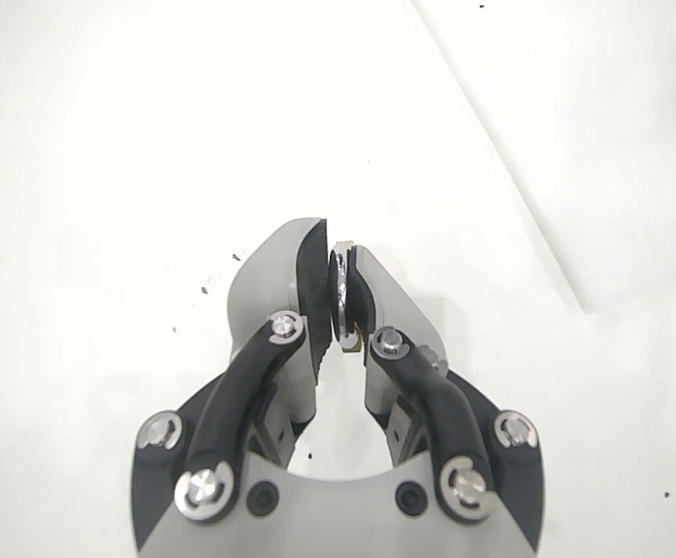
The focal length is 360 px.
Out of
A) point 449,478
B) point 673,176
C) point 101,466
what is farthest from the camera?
point 101,466

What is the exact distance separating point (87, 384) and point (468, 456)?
0.669ft

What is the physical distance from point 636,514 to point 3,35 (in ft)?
1.506

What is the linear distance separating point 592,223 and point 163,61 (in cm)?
24.7

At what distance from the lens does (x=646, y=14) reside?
0.522ft

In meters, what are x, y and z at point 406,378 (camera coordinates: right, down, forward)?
(0.014, 0.020, 0.074)

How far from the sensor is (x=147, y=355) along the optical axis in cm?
18.7

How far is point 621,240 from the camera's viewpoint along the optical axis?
15.8 cm

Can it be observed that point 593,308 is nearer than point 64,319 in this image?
Yes

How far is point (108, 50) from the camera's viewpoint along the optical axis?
20.1cm

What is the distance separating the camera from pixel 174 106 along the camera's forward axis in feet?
0.631

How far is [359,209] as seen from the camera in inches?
6.92

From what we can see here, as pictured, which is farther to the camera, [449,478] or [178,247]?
[178,247]

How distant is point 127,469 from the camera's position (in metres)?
0.185

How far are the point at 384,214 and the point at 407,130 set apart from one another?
0.149 ft

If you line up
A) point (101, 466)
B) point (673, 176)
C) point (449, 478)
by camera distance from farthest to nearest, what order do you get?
point (101, 466), point (673, 176), point (449, 478)

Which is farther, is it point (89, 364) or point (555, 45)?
point (89, 364)

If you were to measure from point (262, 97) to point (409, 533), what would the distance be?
0.645ft

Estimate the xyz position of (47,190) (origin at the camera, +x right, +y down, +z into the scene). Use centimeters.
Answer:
(-17.2, -5.2, 20.0)

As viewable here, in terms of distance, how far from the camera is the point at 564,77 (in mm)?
164

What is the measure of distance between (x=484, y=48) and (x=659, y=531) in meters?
0.248

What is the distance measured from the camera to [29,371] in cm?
19.6

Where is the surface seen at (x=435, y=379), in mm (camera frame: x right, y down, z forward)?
(20, 21, 73)
